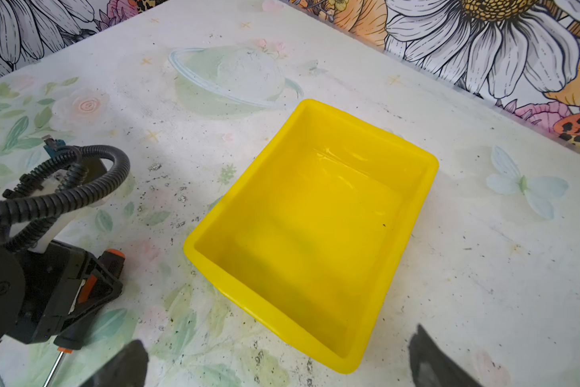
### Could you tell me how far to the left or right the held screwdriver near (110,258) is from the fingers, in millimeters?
For the held screwdriver near (110,258): 189 millimeters to the left.

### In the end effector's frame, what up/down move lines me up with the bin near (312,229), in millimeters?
In the gripper's own frame, the vertical correction needed to align with the bin near (312,229) is 97 millimeters down.

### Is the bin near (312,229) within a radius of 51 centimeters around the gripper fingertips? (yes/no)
Yes

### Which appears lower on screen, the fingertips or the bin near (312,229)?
The fingertips are lower in the shot.

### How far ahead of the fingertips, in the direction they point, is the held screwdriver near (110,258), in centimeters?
18.4 centimeters in the pointing direction.

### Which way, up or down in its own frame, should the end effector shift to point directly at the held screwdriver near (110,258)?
To aim directly at the held screwdriver near (110,258), the end effector must shift, in its own frame, down.

